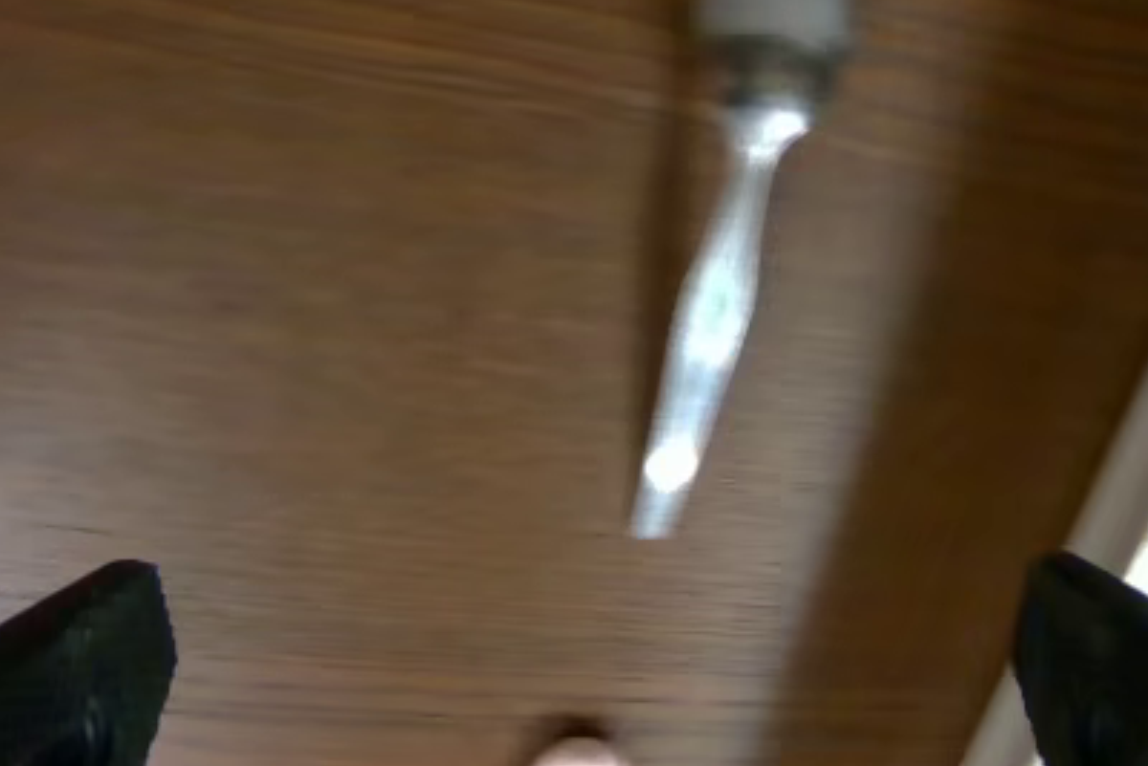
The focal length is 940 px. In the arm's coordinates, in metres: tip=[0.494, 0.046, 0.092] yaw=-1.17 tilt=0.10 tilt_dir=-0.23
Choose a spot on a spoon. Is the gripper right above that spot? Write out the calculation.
Spoon: pixel (773, 15)
Going straight down, the gripper lands at: (566, 261)
Offset right in the image ≈ 0.037 m
Offset up in the image ≈ 0.049 m
Image right, in the arm's axes = (cos(yaw), sin(yaw)) = (cos(-1.17), sin(-1.17)) = (0.390, -0.921)
Image up, in the arm's axes = (-sin(yaw), cos(yaw)) = (0.921, 0.390)
Move = offset right · image right + offset up · image up = 0.037 · (0.390, -0.921) + 0.049 · (0.921, 0.390) = (0.060, -0.015) m
Target = tip + move = (0.494, 0.046) + (0.060, -0.015) = (0.554, 0.031) m
Distance to move = √(0.060² + (-0.015)²) = 0.062 m
Lined up (within 0.02 m)? 0.062 ≥ 0.02, so no
